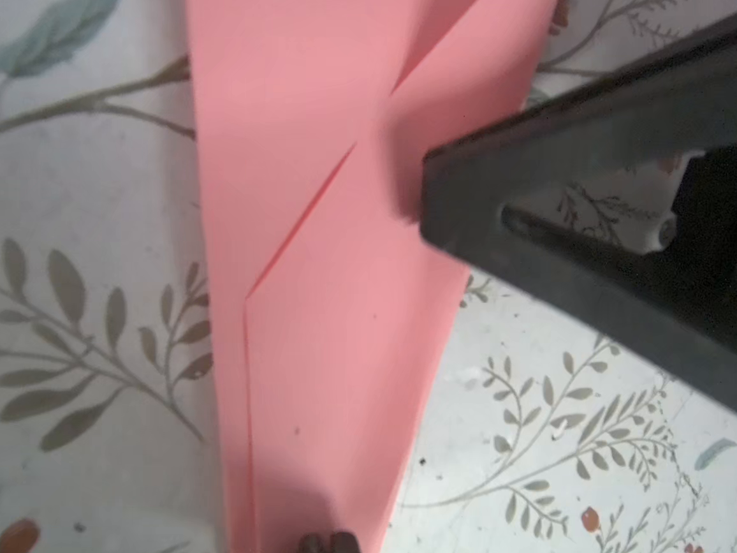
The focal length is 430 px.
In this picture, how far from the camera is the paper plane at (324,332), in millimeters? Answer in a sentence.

The paper plane at (324,332) has a depth from the camera of 88mm.

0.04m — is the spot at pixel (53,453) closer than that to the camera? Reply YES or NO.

NO.

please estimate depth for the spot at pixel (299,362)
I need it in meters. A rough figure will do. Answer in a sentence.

The spot at pixel (299,362) is at a depth of 0.09m.

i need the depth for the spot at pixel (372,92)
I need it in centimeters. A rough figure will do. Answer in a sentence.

Relative to the camera, the spot at pixel (372,92) sits at a depth of 9cm.

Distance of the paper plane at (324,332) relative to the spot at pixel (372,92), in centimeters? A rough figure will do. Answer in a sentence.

The spot at pixel (372,92) and the paper plane at (324,332) are 5cm apart.

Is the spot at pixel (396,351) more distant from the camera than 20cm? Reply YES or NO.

NO.

